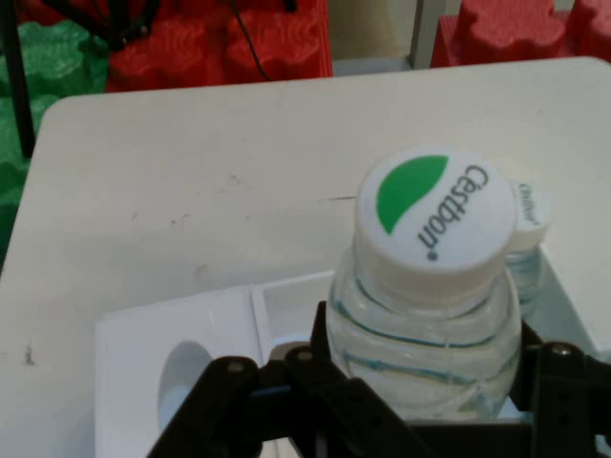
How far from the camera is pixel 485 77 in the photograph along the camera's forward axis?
2.022 ft

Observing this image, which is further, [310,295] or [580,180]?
[580,180]

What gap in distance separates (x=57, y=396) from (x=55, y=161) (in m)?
0.248

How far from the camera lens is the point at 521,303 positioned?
317 mm

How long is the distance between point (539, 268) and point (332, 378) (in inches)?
8.60

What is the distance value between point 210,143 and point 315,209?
5.40 inches

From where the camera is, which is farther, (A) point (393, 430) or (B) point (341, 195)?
(B) point (341, 195)

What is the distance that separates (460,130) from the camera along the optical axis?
572 millimetres

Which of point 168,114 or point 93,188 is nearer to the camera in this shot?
point 93,188

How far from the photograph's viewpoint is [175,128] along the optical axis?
23.46 inches

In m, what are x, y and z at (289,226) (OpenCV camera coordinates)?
(-0.015, -0.002, 0.513)

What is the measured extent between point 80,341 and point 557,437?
0.422 metres

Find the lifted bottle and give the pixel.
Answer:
(430,305)

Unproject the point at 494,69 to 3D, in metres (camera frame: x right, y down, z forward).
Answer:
(0.201, -0.171, 0.624)

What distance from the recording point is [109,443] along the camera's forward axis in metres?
0.328

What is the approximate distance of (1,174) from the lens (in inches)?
25.96

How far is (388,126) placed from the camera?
1.908 feet

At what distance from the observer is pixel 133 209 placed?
534 millimetres
